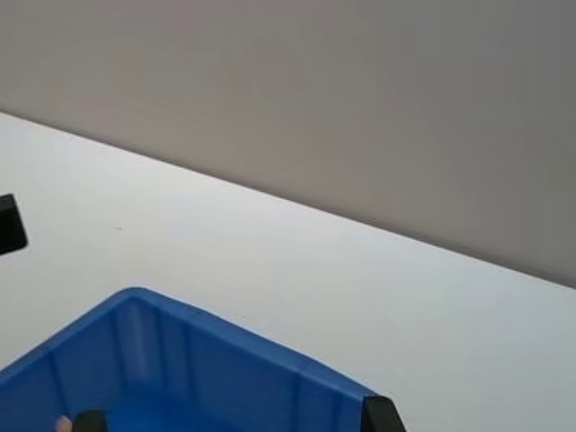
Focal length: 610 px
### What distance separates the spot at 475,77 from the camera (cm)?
The depth is 48.6 cm.

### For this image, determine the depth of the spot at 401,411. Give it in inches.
The camera is 15.0 in from the spot at 401,411.

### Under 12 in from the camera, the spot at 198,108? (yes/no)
No

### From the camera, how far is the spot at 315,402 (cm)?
It's about 30.5 cm away.

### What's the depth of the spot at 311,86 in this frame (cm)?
Roughly 56.9 cm from the viewpoint.

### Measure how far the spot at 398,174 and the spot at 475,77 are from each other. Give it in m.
Roughly 0.107 m.

